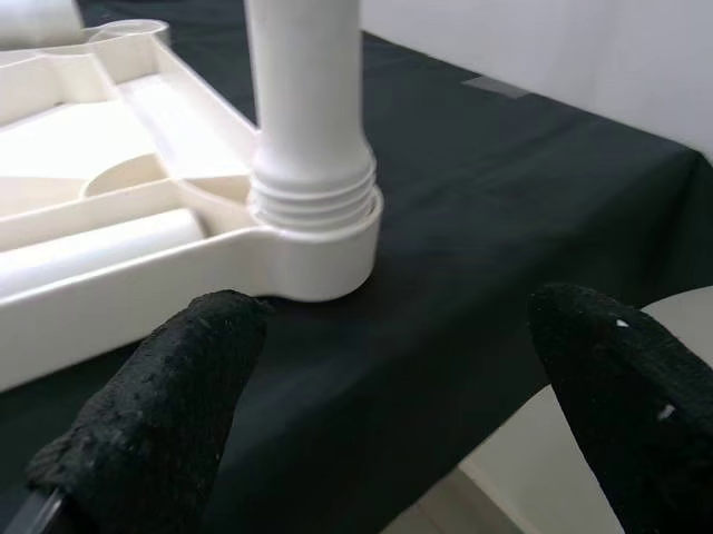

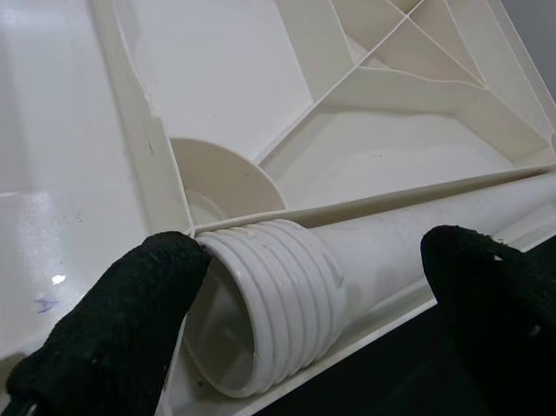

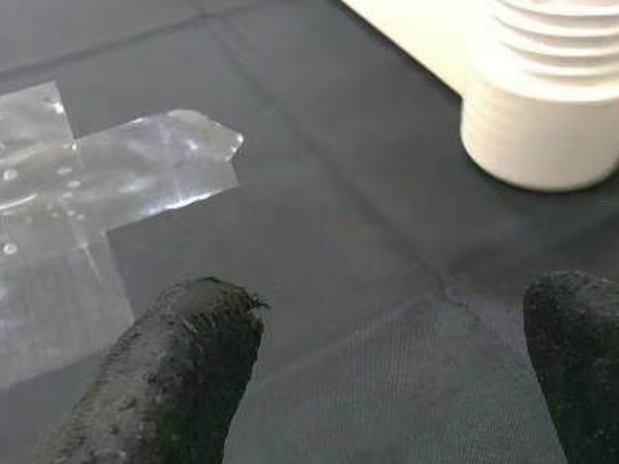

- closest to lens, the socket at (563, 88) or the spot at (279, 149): The socket at (563, 88)
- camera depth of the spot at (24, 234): 209 millimeters
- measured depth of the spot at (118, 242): 204 millimeters
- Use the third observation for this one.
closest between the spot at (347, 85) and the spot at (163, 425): The spot at (163, 425)
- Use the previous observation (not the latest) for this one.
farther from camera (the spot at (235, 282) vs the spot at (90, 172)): The spot at (90, 172)
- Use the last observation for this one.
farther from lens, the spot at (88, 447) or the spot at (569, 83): The spot at (569, 83)
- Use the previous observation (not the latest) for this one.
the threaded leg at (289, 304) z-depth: 97 millimeters
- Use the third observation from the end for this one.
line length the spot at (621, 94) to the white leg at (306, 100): 323 millimeters
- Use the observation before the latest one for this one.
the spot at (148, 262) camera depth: 74 millimeters
